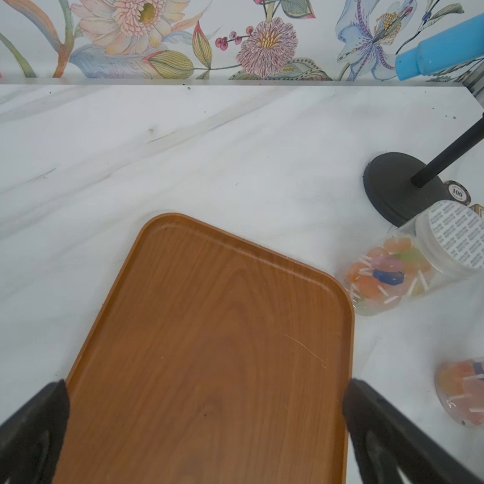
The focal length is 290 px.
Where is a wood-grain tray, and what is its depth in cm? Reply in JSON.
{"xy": [212, 369], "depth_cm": 24.3}
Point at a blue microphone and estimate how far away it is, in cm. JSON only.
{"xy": [461, 43], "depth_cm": 25.7}
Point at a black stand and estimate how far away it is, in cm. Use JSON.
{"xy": [404, 186], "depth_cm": 36.1}
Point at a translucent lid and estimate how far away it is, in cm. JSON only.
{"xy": [458, 244], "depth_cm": 19.8}
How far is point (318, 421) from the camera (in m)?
0.241
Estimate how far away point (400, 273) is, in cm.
22.7
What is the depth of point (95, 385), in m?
0.223
